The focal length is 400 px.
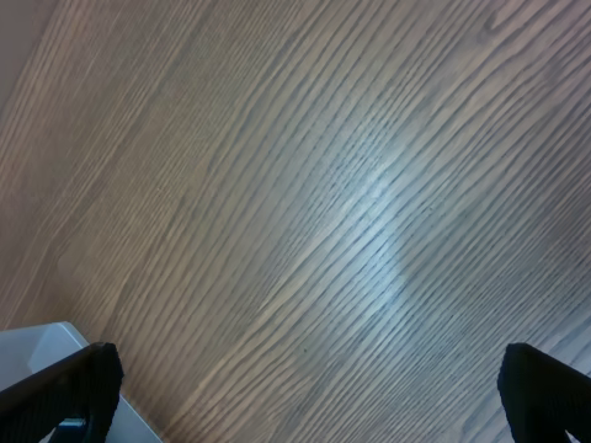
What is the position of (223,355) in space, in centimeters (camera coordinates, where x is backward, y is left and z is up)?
(-34.8, 6.2, -11.6)

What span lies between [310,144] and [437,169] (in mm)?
98

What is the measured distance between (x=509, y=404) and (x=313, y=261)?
22.7 centimetres

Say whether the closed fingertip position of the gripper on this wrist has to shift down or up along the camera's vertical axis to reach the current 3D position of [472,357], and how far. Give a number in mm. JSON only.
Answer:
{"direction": "down", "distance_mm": 59}

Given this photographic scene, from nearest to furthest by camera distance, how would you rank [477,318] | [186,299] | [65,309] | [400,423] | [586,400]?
[586,400], [477,318], [400,423], [186,299], [65,309]

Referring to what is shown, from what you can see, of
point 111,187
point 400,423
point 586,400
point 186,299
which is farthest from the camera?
point 111,187

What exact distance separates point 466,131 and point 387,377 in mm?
186

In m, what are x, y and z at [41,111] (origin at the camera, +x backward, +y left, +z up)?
(-0.428, 0.271, 0.118)

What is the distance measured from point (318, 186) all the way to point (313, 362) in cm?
13.9

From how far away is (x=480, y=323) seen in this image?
10.61 inches

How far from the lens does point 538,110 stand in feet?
0.833

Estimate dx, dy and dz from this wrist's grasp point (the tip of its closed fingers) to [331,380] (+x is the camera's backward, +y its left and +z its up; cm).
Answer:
(-21.6, -2.7, -9.0)

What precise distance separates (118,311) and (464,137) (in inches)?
13.58

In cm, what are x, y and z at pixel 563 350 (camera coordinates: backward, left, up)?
(-25.2, -17.3, -8.3)

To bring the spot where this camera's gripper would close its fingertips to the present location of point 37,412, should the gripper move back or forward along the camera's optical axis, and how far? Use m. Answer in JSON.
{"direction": "back", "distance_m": 0.025}

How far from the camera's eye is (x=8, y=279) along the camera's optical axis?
0.453 meters

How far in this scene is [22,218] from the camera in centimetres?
44.1

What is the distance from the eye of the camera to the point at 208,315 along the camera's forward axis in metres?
0.352

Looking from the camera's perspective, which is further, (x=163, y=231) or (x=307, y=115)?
(x=163, y=231)

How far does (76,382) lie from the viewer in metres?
0.081

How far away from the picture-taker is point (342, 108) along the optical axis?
0.303 m

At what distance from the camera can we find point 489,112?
0.869ft

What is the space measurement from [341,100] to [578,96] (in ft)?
0.509

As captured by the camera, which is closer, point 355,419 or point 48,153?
point 355,419

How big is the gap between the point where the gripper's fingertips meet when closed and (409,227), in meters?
0.210

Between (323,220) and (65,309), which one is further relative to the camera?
(65,309)

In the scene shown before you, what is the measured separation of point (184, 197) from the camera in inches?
14.18
